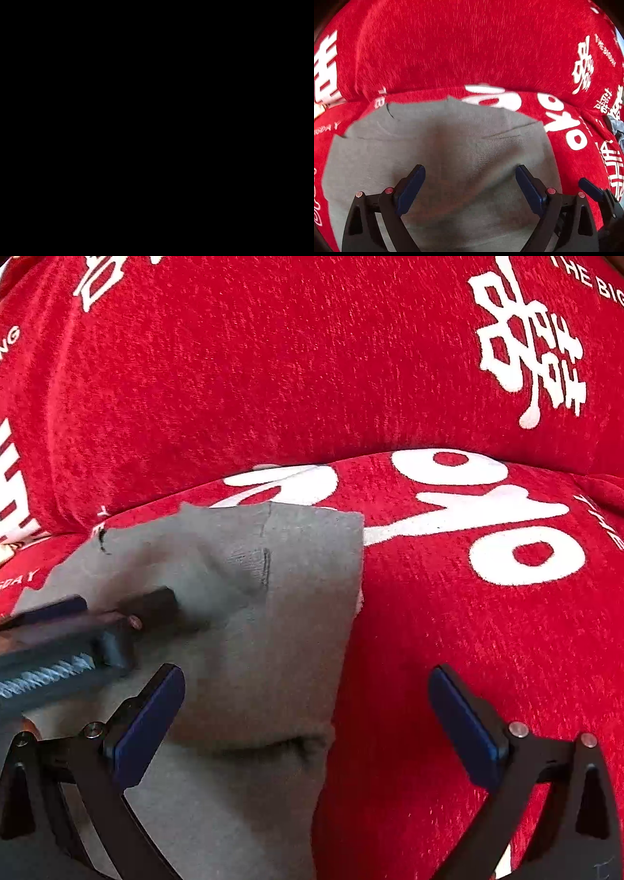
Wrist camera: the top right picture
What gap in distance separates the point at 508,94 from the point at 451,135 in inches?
6.63

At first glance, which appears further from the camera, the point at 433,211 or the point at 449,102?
the point at 449,102

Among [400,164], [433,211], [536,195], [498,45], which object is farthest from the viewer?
[498,45]

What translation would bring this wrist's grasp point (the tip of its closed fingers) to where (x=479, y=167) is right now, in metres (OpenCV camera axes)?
(0.013, 0.012, 0.022)

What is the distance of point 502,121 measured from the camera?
0.656 feet

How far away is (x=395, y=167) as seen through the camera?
0.139m

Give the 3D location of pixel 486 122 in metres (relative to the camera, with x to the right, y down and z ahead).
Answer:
(0.027, -0.016, 0.196)

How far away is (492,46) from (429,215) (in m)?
0.275

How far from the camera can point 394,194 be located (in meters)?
0.065

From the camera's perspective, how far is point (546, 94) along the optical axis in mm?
275

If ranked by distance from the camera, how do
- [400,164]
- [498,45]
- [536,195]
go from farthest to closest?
[498,45]
[400,164]
[536,195]

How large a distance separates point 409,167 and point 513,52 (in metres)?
0.265

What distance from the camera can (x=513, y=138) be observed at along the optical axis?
182 mm

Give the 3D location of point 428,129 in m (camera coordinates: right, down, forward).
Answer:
(-0.065, -0.004, 0.182)

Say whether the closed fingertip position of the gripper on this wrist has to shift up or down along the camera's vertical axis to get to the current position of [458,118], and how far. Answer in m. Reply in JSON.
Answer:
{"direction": "up", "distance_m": 0.057}

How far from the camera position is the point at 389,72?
18.8 cm

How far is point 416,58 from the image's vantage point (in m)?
0.177

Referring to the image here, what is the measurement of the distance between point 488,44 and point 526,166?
8.42 inches

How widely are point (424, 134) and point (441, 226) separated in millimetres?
134

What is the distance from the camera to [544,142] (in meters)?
0.179

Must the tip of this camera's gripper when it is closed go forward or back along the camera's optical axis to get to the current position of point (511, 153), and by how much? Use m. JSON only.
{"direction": "forward", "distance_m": 0.036}

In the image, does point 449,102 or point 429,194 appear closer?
point 429,194

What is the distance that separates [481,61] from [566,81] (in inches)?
9.71

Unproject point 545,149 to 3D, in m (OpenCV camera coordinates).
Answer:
(0.127, 0.030, 0.171)

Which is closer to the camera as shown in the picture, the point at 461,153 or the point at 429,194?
the point at 429,194

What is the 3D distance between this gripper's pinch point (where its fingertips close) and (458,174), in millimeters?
28

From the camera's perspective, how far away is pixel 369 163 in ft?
0.438
